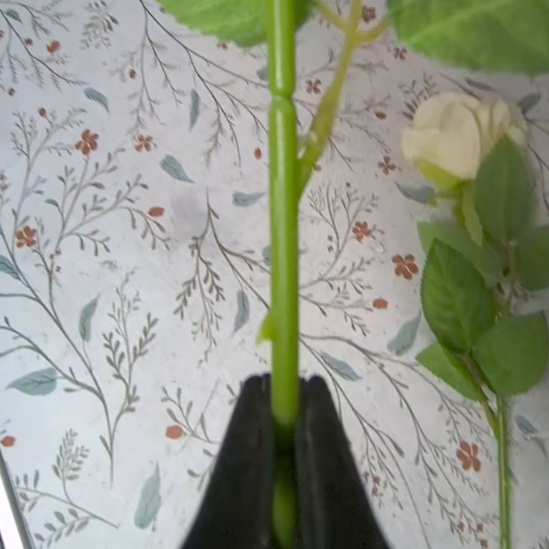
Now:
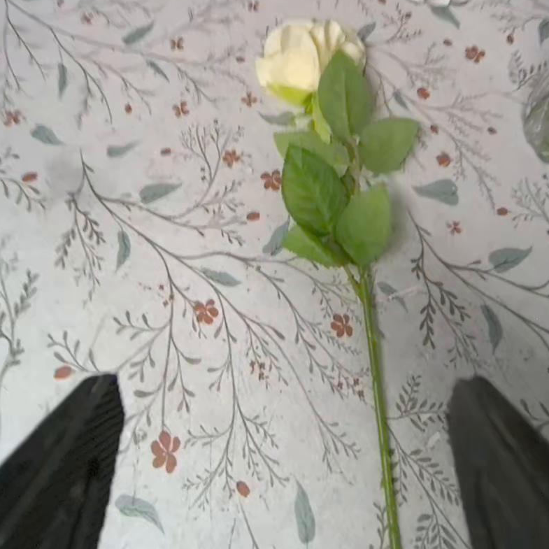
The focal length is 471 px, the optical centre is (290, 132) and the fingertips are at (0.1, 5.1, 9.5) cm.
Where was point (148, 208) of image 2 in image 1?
[270, 271]
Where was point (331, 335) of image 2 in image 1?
[455, 464]
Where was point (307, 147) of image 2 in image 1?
[454, 246]
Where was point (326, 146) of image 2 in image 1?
[477, 249]
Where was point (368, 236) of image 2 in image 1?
[516, 368]
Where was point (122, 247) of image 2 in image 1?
[241, 310]
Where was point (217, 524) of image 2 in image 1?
out of view
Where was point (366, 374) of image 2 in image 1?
[492, 521]
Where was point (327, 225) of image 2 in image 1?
[466, 340]
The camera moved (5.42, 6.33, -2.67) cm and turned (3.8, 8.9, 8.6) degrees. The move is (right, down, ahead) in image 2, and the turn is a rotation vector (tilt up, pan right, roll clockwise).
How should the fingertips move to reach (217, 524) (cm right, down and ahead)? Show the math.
In image 1: out of view, so can't triangulate
Estimated depth ~ 25.6 cm
Right of the camera ~ -3.9 cm
Down from the camera ~ 20.0 cm
From the fingertips = (right, down, depth) - fingertips = (-3.9, 20.0, 25.6) - (0.1, 5.1, 9.5) = (-4.0, 14.9, 16.1) cm
Would closing now pinch that exact spot? no
